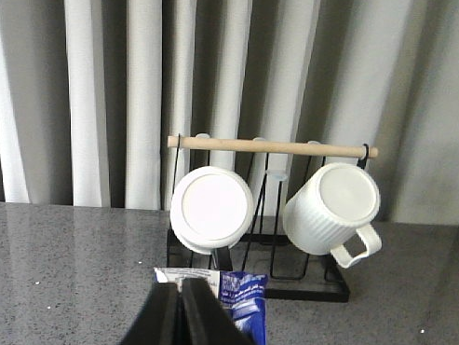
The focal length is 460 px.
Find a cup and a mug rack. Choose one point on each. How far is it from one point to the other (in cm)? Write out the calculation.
Cup: at (335, 206), depth ≈ 48.1 cm
Mug rack: at (331, 288), depth ≈ 57.4 cm
Offset in the image plane ≈ 10.8 cm
Depth offset = 57.4 - 48.1 = 9.3 cm
Straight-line distance = sqrt(offset in the image plane^2 + depth offset^2) = sqrt(10.8^2 + 9.3^2) = 14.3 cm
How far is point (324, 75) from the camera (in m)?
0.680
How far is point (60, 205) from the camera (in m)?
0.728
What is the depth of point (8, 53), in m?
0.618
